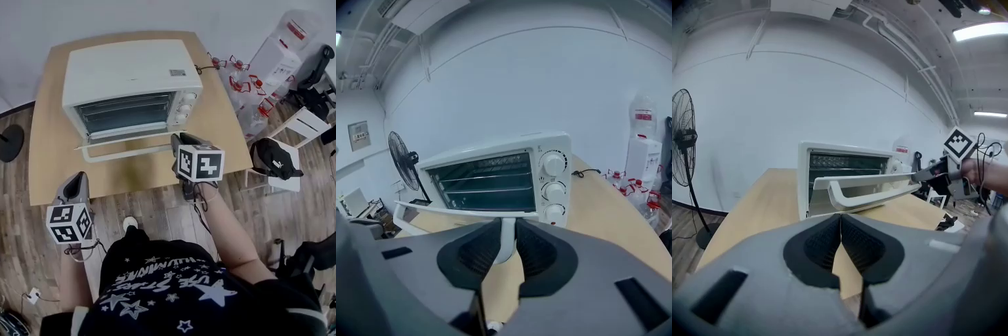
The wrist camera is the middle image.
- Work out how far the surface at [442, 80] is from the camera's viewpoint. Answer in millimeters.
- 952 mm
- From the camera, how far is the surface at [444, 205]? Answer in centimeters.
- 33.5 cm
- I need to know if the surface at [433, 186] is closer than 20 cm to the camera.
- Nope
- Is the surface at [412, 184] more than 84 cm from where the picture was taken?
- Yep
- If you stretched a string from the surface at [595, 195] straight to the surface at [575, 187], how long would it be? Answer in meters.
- 0.101 m
